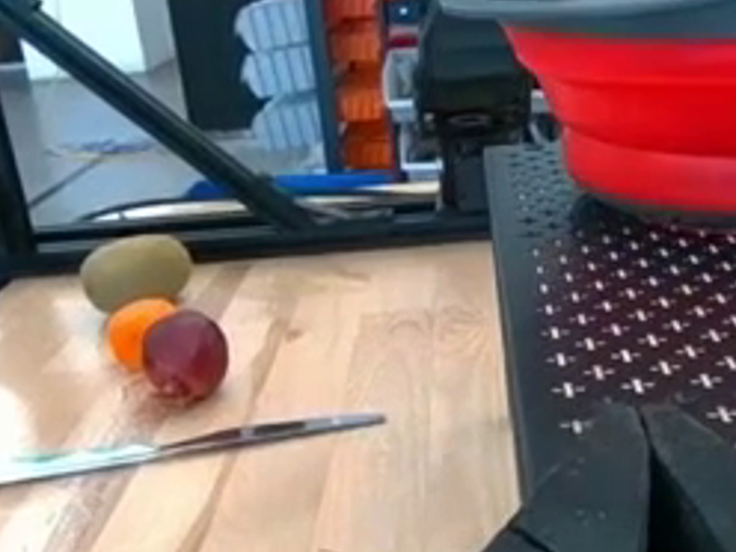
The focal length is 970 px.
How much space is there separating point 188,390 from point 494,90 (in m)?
0.319

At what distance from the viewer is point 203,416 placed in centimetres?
53.3

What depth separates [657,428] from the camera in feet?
0.312

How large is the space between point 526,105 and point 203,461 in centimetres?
37.7

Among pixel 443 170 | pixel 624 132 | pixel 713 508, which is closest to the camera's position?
pixel 713 508

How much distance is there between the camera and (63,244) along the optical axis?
0.820 m

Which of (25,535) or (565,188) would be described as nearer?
(565,188)

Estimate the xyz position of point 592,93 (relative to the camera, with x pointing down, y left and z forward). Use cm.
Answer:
(-5.6, -7.0, 28.9)

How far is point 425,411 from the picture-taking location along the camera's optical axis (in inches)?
19.92

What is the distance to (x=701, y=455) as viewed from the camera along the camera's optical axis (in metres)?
0.086

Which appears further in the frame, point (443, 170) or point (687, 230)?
point (443, 170)

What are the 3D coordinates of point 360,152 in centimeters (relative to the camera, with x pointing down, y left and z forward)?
(-38.0, 0.9, 301.3)

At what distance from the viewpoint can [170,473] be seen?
18.97 inches

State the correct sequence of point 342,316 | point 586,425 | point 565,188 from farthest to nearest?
point 342,316, point 565,188, point 586,425

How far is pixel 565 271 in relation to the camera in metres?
0.286

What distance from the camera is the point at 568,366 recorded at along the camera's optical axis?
0.746 feet

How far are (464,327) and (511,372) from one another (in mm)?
368

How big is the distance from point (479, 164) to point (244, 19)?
244.4 cm

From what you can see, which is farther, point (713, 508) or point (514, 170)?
point (514, 170)

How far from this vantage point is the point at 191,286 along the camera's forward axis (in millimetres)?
728

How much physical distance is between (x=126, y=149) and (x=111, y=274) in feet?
14.514

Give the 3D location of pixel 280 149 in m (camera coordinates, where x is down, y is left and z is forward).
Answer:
(-0.402, 0.262, 3.159)
